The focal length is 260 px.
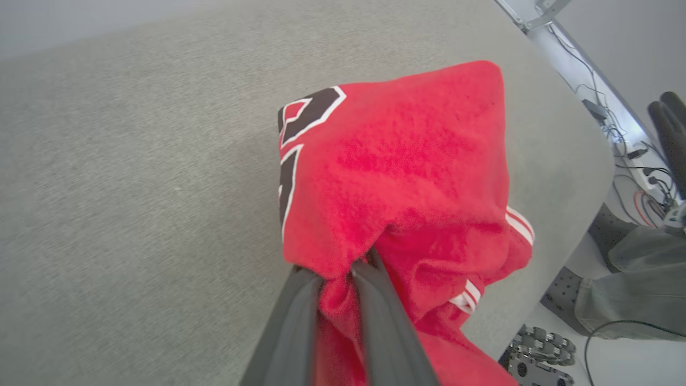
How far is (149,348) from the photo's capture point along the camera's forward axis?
16.6 cm

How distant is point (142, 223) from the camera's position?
0.19 meters

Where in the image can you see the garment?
[407,177]

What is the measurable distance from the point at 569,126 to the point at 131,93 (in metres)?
0.59

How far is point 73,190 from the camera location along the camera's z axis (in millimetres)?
182

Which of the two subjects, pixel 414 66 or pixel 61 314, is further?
pixel 414 66

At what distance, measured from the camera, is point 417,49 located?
0.36 metres

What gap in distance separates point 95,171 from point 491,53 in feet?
1.74

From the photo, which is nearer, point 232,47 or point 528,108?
point 232,47

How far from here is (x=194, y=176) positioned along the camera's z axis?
20.8cm

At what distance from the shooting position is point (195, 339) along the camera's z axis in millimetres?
175

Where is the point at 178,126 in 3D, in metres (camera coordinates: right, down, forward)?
(-0.137, -0.050, 0.220)

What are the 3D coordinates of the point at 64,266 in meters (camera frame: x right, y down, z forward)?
(-0.183, 0.053, 0.165)

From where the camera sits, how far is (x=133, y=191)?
19.3 centimetres

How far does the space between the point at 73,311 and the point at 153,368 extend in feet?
0.20

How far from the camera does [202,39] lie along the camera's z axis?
265 millimetres

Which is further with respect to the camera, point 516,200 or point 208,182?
point 516,200

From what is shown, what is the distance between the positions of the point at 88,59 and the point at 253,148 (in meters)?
0.17
